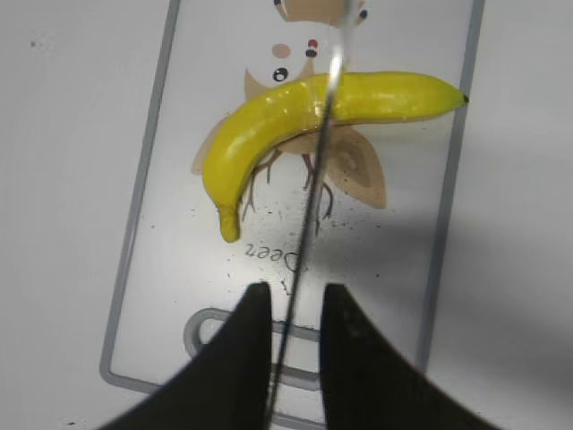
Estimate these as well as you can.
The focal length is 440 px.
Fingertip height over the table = 19.4 centimetres.
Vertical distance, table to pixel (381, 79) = 3.5 centimetres.
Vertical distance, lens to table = 31.5 centimetres.
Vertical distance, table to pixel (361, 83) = 3.5 centimetres.
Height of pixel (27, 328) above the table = 0.0 centimetres.
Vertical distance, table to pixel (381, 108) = 3.2 centimetres.
